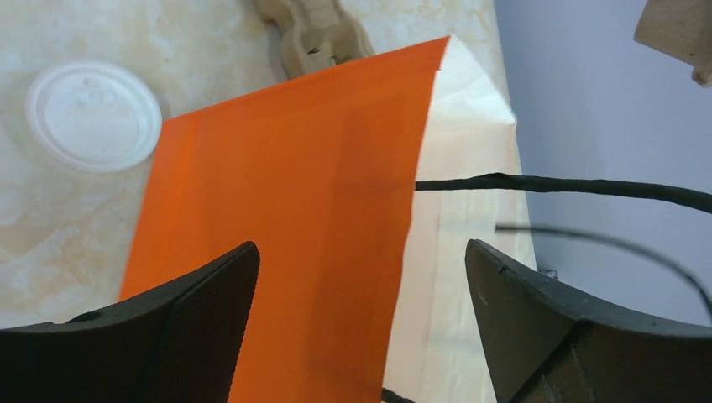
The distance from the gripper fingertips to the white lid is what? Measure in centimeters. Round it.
30 cm
